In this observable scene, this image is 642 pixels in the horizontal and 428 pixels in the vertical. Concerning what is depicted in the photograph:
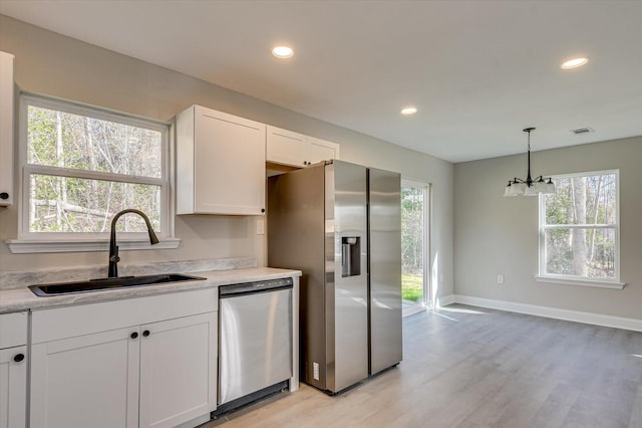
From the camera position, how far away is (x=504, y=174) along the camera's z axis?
18.6 ft

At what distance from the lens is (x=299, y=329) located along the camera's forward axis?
2.97 m

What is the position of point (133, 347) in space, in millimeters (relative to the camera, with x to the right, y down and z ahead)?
(-1032, 733, 1938)

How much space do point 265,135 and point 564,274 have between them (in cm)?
481

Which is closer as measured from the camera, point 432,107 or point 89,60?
point 89,60

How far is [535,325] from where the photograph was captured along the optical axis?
4.73 meters

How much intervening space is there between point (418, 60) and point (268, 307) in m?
2.11

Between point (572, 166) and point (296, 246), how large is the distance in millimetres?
4390

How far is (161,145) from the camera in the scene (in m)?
2.69

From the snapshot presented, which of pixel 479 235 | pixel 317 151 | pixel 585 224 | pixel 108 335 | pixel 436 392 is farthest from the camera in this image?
pixel 479 235

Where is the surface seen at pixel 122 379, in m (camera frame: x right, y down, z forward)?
(-1.07, 0.89, 1.89)

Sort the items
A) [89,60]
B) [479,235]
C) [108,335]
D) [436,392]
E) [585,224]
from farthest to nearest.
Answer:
[479,235], [585,224], [436,392], [89,60], [108,335]

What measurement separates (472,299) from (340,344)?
406 cm

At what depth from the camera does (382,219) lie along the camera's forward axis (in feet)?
10.6

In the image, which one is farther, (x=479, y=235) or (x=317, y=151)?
(x=479, y=235)

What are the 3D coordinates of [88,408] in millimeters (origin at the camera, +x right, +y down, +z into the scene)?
(-1175, 982, 1777)

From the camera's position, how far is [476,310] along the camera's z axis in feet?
18.1

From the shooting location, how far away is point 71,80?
7.42ft

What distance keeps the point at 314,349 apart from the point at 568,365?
247cm

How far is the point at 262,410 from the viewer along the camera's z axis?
8.14ft

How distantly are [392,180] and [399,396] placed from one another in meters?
1.85

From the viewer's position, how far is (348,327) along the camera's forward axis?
9.34 feet

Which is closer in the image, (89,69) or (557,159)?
(89,69)
